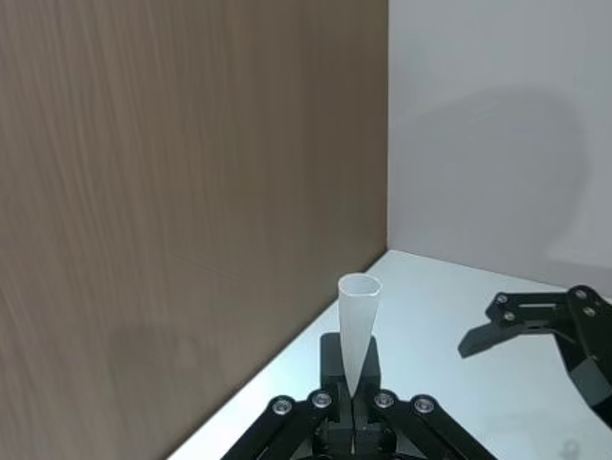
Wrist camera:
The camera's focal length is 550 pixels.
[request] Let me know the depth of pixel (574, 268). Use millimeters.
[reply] About 711 mm
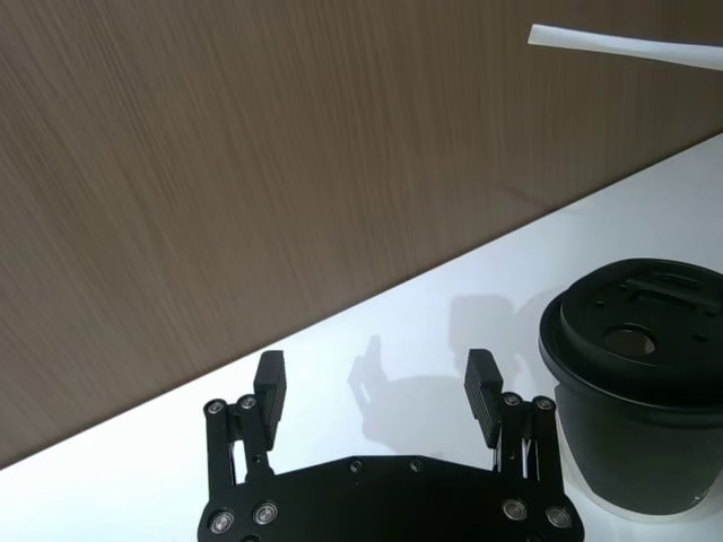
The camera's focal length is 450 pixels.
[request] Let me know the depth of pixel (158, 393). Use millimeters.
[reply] About 373 mm
